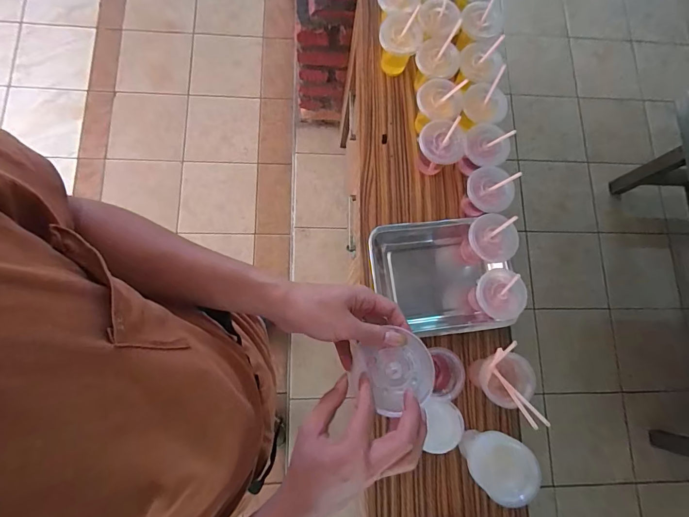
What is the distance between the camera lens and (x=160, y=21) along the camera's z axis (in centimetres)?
159.5

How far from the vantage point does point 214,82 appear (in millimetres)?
1584

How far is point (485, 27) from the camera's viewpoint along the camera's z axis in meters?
0.792

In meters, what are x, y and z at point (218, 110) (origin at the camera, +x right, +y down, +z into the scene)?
(-0.524, -0.614, 1.559)

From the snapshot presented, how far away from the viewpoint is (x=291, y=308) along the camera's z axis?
1.284ft

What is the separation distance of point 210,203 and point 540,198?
4.183 ft

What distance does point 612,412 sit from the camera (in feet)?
4.325

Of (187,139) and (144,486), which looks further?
(187,139)

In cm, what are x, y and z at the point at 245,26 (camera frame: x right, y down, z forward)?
(-43.3, -100.8, 164.0)

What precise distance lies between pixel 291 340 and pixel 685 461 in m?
1.377

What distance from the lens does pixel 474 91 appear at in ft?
2.516

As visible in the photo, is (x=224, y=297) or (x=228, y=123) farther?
(x=228, y=123)

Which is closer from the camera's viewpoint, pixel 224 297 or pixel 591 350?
pixel 224 297

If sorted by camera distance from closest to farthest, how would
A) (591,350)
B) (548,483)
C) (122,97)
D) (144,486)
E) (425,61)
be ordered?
1. (144,486)
2. (425,61)
3. (548,483)
4. (591,350)
5. (122,97)

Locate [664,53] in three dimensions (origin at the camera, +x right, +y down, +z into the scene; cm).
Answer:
(142.6, -91.3, 167.8)

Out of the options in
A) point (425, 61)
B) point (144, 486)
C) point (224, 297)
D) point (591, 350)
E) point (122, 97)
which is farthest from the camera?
point (122, 97)

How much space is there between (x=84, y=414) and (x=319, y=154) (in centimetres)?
131.0

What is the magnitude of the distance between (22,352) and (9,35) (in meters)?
2.062

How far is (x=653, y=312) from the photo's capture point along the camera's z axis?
1.398 metres

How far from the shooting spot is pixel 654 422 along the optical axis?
1287 mm

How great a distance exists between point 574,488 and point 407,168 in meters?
1.211

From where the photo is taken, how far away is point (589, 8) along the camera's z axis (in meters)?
1.700

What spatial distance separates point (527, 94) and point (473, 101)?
0.972m
